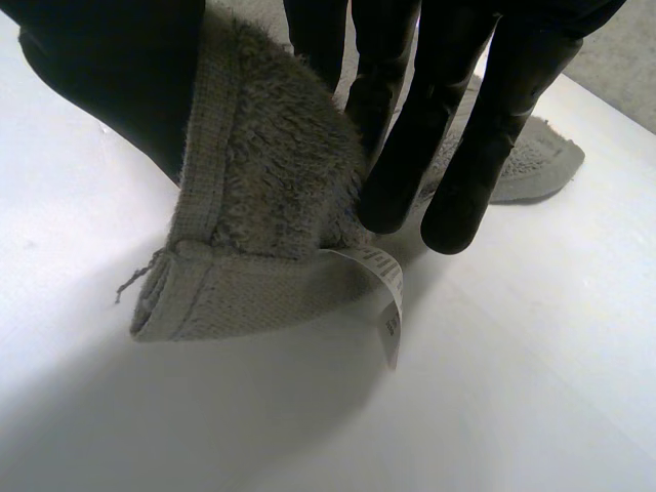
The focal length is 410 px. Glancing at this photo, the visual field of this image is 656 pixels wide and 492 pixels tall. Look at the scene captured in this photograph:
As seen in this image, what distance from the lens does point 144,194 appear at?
150 mm

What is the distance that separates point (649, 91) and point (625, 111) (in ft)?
0.105

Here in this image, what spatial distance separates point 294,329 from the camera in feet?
0.436

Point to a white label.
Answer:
(391, 272)

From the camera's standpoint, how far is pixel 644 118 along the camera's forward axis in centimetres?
54.4

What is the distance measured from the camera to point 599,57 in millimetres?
546

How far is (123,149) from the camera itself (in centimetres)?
16.0

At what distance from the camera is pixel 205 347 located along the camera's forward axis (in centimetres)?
12.1

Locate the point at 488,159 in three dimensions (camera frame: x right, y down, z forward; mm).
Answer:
(45, -23, 111)

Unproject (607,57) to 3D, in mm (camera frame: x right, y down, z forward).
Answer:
(383, -250, 541)

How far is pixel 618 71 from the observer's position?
1.773 feet

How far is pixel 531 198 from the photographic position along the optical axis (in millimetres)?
262

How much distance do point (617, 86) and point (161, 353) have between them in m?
0.670
